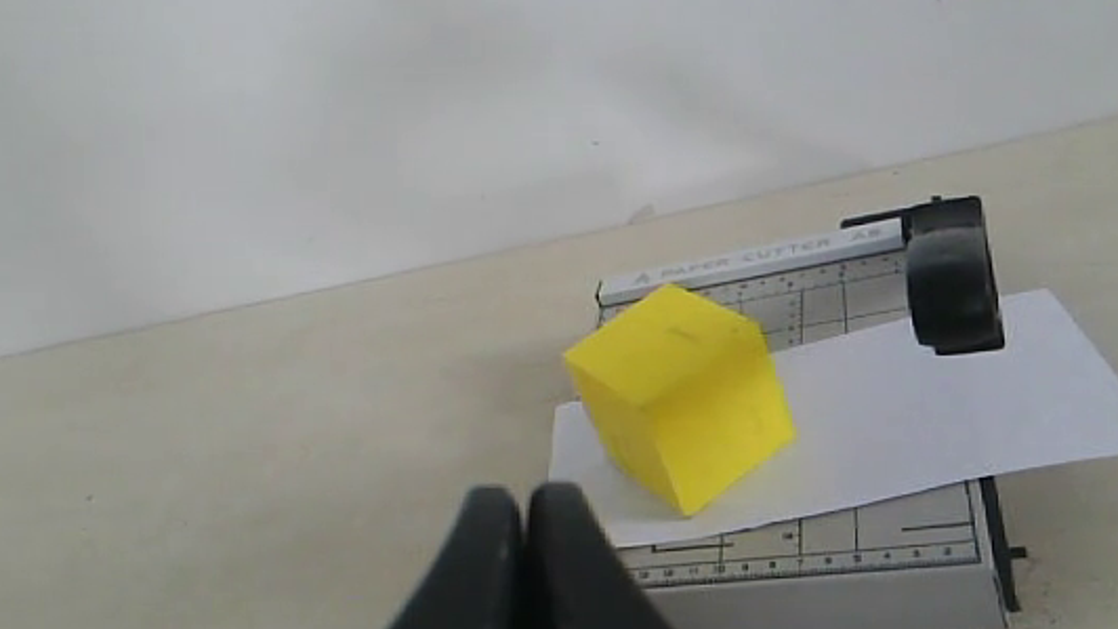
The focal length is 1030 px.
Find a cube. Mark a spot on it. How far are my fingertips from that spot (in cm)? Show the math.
Where the fingertips would meet: at (523, 557), depth ~ 12.0 cm
Cube: at (684, 396), depth ~ 39.3 cm
Ahead = object depth - fingertip depth = 39.3 - 12.0 = 27.3 cm
Right of the fingertips ~ 6.0 cm
Down from the fingertips ~ 1.1 cm
Straight-line distance = sqrt(ahead**2 + right**2 + down**2) = sqrt(27.3**2 + 6.0**2 + 1.1**2) = 28.0 cm
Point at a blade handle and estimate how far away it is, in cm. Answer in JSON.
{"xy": [953, 272], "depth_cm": 23.3}
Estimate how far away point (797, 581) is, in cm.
37.0
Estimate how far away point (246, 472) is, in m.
0.66
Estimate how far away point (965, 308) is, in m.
0.23
